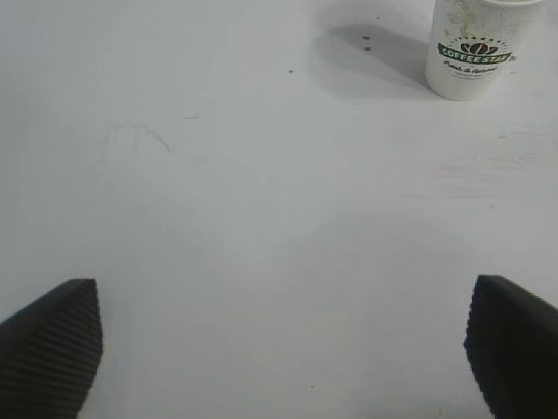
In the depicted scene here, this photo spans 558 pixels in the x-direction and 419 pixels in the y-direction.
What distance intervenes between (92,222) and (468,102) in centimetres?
33.0

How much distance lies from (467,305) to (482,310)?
27.7 centimetres

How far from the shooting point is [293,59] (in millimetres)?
487

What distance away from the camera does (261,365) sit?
0.361m

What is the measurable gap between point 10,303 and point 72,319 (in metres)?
0.319

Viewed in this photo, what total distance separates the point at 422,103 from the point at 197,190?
0.209 meters

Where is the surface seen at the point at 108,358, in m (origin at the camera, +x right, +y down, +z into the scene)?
(-0.116, 0.100, 0.367)

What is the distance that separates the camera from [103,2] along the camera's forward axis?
1.732 ft

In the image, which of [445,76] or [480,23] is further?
[445,76]

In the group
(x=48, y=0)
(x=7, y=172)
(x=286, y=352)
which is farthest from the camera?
(x=48, y=0)

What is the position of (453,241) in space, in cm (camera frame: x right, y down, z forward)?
(13.1, 2.4, 39.9)

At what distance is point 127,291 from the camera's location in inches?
15.27

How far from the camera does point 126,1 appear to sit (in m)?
0.528

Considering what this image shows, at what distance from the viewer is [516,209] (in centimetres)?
40.9

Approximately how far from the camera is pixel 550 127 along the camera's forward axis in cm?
44.4

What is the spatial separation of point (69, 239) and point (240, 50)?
22.8 centimetres

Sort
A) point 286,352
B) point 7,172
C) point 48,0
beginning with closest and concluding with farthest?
point 286,352, point 7,172, point 48,0

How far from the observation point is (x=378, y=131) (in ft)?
1.465

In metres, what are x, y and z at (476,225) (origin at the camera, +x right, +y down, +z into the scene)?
(0.151, 0.012, 0.404)

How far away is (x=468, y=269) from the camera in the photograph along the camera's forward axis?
0.387 metres

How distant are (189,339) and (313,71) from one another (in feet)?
0.852

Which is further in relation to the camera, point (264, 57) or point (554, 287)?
point (264, 57)
